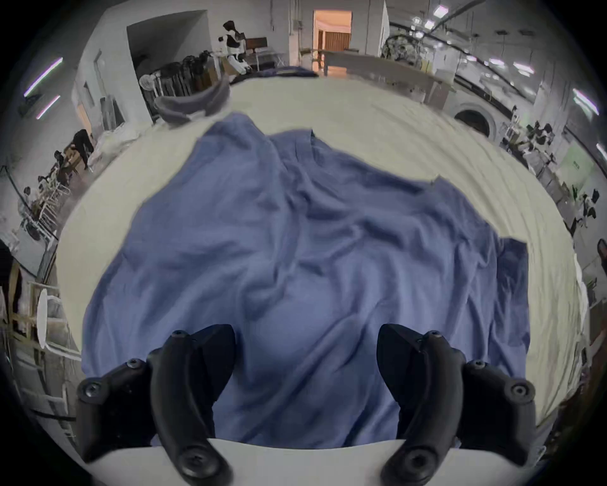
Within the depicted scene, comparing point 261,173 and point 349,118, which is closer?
point 261,173

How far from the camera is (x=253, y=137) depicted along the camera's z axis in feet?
0.726

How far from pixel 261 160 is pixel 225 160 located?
0.165ft

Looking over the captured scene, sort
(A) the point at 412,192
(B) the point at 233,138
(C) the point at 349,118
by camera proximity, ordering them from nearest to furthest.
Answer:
(A) the point at 412,192
(B) the point at 233,138
(C) the point at 349,118

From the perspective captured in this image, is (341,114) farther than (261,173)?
Yes

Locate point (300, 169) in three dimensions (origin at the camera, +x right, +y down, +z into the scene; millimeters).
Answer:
(-3, -83, 192)

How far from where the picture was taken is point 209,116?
27.9cm

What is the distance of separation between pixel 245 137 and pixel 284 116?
10.3 cm

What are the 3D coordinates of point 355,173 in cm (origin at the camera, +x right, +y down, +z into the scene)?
(6.0, -8.2, 19.5)

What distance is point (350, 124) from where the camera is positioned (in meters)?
0.259

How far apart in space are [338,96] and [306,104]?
14.0 centimetres

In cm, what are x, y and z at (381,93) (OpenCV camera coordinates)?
(28.7, -55.5, 47.3)

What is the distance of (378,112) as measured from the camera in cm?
31.4

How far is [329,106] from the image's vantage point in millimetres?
305

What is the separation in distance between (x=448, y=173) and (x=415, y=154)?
0.063 meters

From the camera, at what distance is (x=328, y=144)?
0.723 feet

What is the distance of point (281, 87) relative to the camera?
0.400 meters

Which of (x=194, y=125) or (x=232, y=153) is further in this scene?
(x=194, y=125)

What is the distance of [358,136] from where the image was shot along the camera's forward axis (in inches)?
9.39

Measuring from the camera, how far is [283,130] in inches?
9.34

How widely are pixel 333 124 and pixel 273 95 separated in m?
0.230

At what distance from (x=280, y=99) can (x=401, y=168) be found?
318 millimetres

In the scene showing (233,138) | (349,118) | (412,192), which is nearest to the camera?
(412,192)
